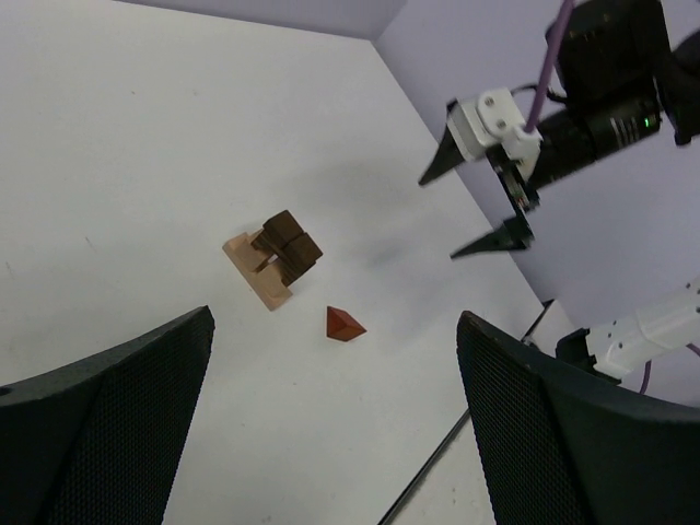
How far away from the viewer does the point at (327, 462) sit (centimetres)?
Depth: 44.0 centimetres.

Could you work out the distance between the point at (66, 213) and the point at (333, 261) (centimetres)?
Roughly 30.4 centimetres in a straight line.

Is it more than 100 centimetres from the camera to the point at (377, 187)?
nope

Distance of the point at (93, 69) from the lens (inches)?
I'd say 18.8 inches.

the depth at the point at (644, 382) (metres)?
0.856 metres.

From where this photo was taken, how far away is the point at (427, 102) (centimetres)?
95.3 centimetres.

